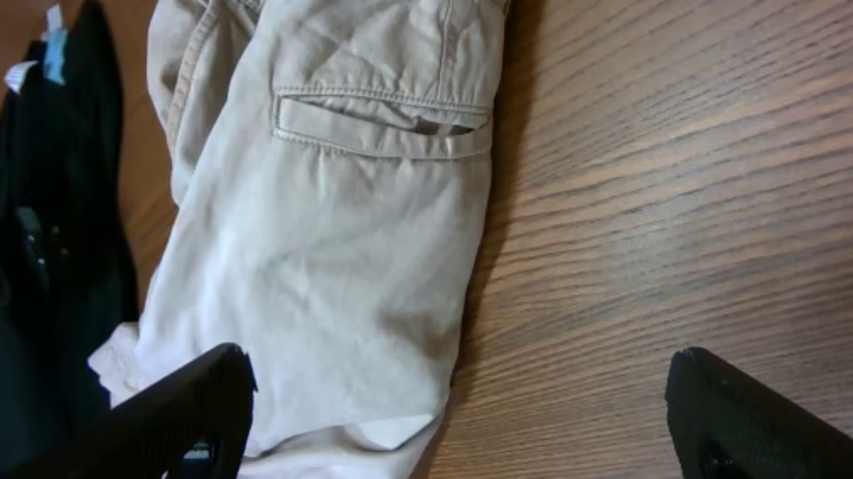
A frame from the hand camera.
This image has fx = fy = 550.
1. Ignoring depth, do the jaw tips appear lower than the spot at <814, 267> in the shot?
Yes.
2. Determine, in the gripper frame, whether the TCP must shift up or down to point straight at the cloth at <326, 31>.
Move the gripper up.
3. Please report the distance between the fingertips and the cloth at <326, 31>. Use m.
About 0.173 meters from the cloth at <326, 31>.
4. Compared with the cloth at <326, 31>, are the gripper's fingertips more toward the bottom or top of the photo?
The gripper's fingertips are closer to the bottom edge than the cloth at <326, 31>.
